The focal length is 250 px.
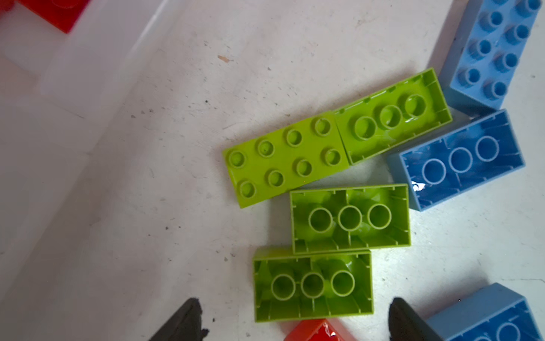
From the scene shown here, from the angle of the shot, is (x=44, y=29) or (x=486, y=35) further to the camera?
(x=44, y=29)

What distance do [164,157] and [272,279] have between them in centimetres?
9.3

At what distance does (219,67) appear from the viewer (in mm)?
159

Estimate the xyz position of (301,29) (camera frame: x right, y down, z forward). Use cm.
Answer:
(1.8, -8.2, 15.6)

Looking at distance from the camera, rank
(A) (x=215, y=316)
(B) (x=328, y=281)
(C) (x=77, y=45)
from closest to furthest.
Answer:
1. (C) (x=77, y=45)
2. (B) (x=328, y=281)
3. (A) (x=215, y=316)

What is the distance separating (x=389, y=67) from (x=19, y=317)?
0.869ft

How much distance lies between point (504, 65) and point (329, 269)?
14.2 cm

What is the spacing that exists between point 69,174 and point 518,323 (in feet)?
0.815

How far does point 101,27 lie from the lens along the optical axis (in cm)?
11.9

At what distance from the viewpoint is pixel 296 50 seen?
6.14 inches

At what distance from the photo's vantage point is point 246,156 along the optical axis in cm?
13.5

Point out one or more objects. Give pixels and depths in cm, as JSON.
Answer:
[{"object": "blue brick", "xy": [490, 336], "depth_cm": 12.9}, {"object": "white table", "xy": [166, 184], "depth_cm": 16.0}, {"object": "upturned green brick", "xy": [313, 285], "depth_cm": 13.8}]

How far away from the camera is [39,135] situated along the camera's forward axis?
0.388ft

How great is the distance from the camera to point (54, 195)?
133mm

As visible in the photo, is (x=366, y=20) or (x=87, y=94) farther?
(x=366, y=20)

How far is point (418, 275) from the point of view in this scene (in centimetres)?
15.0

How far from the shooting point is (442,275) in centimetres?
14.9

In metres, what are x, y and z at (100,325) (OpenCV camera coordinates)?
(-0.102, 0.087, 0.162)
